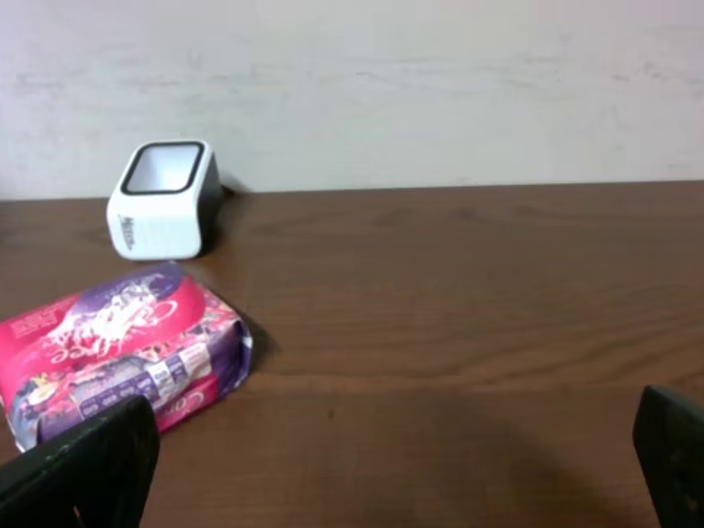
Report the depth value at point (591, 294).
Point (591, 294) sits about 387 millimeters away.
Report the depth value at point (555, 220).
Point (555, 220) sits about 500 millimeters away.
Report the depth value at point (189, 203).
Point (189, 203) sits about 456 millimeters away.
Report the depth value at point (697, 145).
Point (697, 145) sits about 529 millimeters away.
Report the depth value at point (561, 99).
Point (561, 99) sits about 515 millimeters away.
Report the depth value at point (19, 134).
Point (19, 134) sits about 594 millimeters away.
